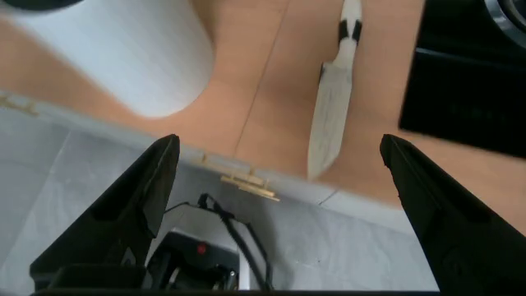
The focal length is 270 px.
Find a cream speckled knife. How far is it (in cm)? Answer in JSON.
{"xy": [332, 107], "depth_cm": 38.0}
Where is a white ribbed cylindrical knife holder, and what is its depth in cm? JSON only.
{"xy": [123, 57], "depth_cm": 26.7}
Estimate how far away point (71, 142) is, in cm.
140.1
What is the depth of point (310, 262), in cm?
109.0
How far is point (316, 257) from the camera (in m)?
1.091
